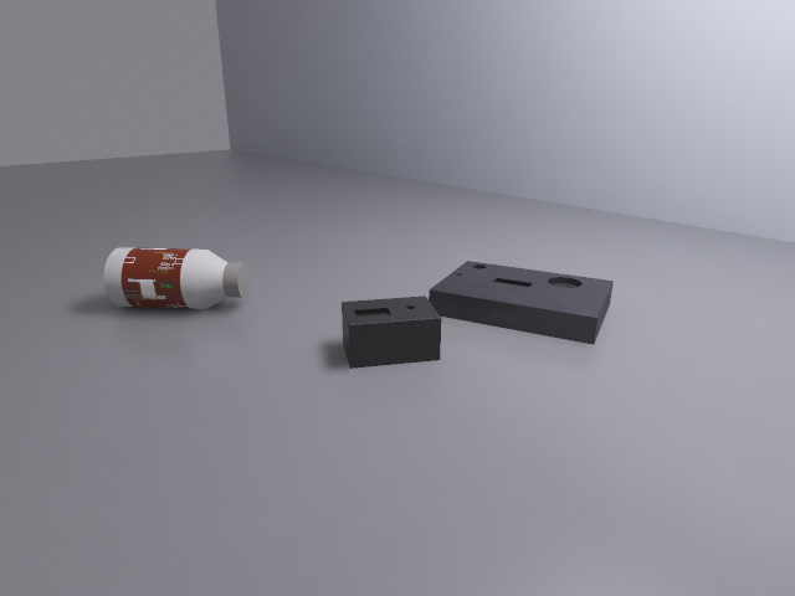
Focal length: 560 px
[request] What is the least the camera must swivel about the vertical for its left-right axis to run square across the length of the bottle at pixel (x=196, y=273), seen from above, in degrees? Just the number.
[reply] 86
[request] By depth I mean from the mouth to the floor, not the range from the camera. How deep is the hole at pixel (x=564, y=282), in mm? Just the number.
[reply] 6
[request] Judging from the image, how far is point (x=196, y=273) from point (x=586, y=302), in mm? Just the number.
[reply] 316
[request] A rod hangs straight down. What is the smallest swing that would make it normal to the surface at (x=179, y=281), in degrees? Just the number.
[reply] 76
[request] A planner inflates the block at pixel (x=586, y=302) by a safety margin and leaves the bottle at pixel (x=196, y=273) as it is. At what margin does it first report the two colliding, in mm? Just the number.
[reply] 159
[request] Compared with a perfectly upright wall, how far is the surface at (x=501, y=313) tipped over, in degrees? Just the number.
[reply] 0
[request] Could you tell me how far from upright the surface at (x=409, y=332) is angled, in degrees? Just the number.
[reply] 0
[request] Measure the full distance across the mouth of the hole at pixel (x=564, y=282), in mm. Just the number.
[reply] 29
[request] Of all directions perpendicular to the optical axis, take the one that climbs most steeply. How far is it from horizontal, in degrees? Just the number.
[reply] 69
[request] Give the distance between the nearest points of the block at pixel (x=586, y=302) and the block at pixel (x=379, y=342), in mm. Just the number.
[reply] 41
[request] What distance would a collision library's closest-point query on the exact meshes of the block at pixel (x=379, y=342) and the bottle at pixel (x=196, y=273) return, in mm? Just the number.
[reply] 106
